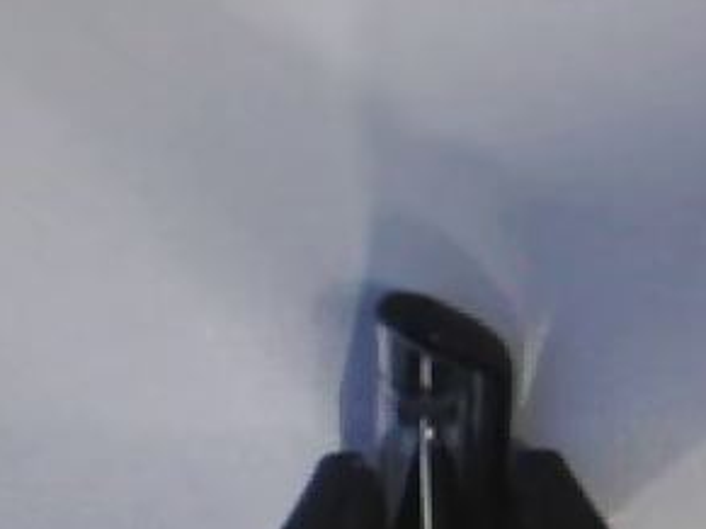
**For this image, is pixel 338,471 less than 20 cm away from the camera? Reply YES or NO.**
YES

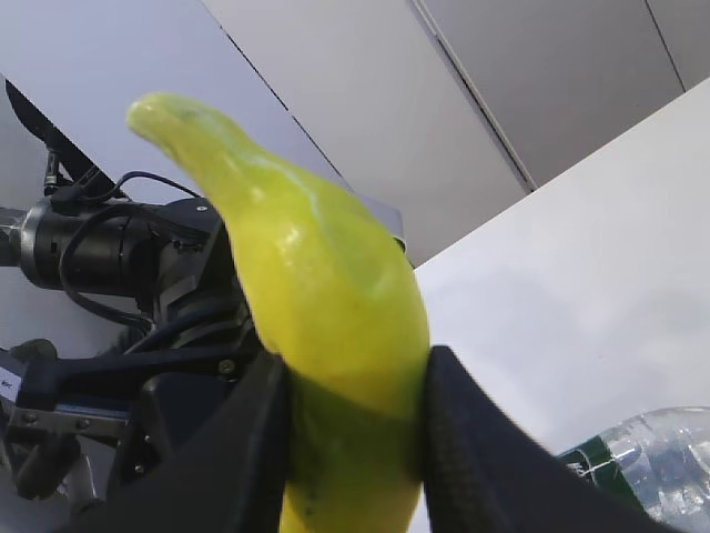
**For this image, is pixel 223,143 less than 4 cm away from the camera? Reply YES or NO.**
NO

